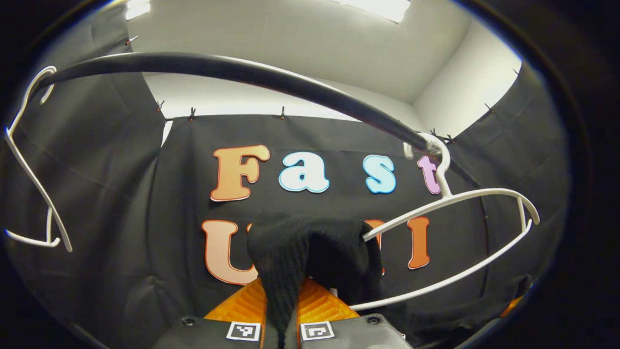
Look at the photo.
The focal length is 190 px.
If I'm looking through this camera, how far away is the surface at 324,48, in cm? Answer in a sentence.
The surface at 324,48 lies at roughly 150.4 centimeters from the camera.
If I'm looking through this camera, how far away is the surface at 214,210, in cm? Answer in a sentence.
The surface at 214,210 lies at roughly 77.8 centimeters from the camera.
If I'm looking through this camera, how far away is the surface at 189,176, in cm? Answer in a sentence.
The surface at 189,176 lies at roughly 82.0 centimeters from the camera.
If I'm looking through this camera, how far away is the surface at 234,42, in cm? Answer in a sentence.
The surface at 234,42 lies at roughly 129.2 centimeters from the camera.
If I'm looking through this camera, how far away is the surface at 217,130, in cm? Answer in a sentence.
The surface at 217,130 lies at roughly 96.7 centimeters from the camera.
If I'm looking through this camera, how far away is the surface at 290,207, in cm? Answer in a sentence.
The surface at 290,207 lies at roughly 85.4 centimeters from the camera.
